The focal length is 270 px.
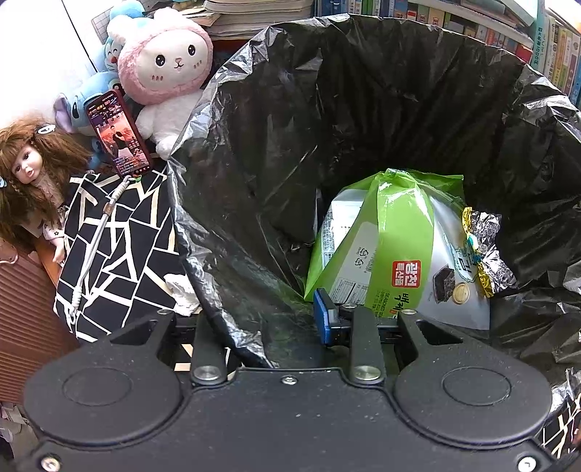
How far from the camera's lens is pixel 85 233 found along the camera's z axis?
36.9 centimetres

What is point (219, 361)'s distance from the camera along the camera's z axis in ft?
0.22

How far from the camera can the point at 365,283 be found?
0.545ft

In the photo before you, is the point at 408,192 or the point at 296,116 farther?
the point at 296,116

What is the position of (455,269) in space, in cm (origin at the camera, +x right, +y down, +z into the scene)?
(10.7, 2.4, 15.2)

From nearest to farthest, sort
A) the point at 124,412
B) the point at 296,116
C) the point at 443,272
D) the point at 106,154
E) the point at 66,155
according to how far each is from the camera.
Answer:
the point at 124,412 < the point at 443,272 < the point at 296,116 < the point at 66,155 < the point at 106,154

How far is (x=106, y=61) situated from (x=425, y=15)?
0.58 meters

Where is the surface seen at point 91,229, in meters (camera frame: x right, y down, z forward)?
(-0.335, -0.004, 0.372)

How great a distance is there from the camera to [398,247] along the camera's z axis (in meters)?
0.16

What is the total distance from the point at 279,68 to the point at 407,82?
12.9 centimetres

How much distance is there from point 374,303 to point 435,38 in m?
0.23

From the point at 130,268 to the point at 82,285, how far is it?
0.342 ft

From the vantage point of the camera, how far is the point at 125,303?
32.2 cm

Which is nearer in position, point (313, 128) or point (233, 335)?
point (233, 335)

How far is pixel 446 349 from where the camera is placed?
6.5cm

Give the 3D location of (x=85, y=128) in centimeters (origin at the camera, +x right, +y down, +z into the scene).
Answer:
(-38.4, -19.3, 37.7)

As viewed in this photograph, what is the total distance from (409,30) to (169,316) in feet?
0.91

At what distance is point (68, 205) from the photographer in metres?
0.38

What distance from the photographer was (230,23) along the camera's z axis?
0.38 meters

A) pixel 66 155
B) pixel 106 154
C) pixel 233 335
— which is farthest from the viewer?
pixel 106 154

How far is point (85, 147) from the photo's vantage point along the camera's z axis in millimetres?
385

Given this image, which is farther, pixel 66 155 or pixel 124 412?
pixel 66 155

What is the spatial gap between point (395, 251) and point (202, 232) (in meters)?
0.11
